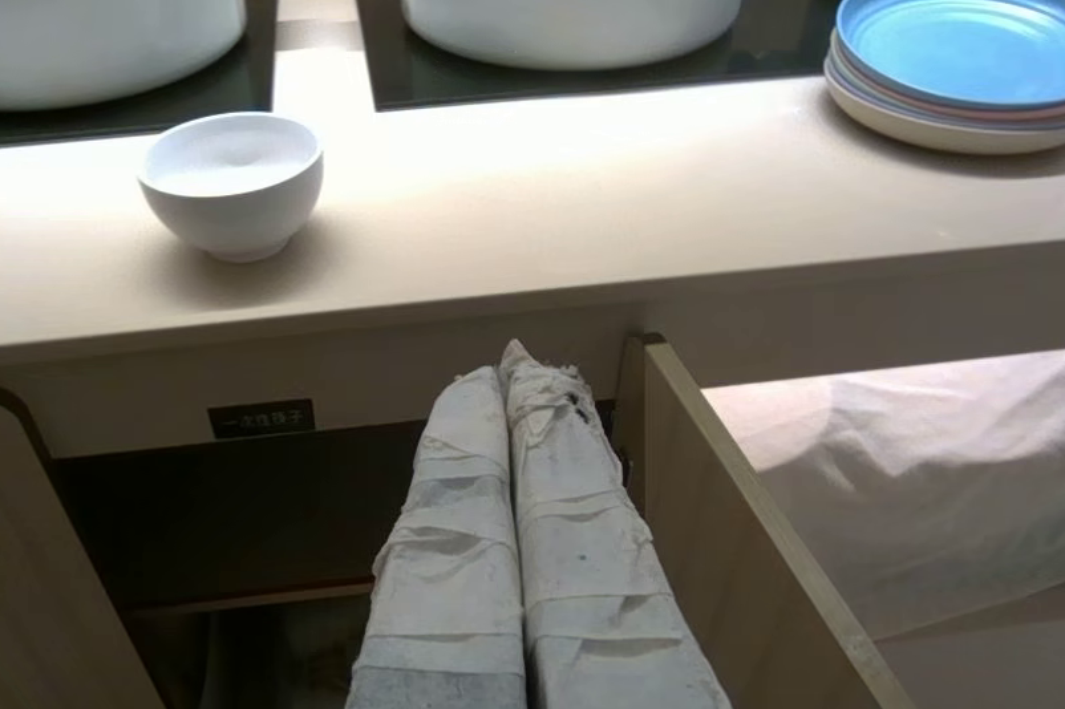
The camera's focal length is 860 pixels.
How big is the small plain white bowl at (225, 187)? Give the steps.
Actual size ≈ 10.3 cm
Endpoints: (141, 187), (320, 187)
Apparent size = 320 − 141 = 179 px
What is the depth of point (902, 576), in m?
0.907
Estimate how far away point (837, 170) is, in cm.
61.9
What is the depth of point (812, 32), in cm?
81.8
